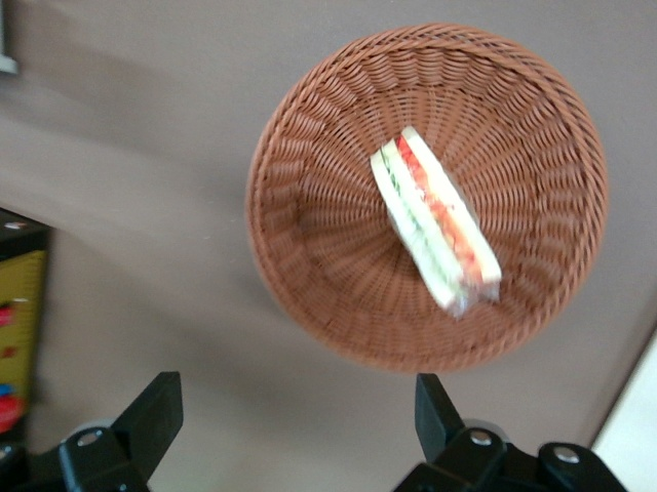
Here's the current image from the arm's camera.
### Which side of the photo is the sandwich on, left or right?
Right.

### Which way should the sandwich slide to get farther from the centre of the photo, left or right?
Right.

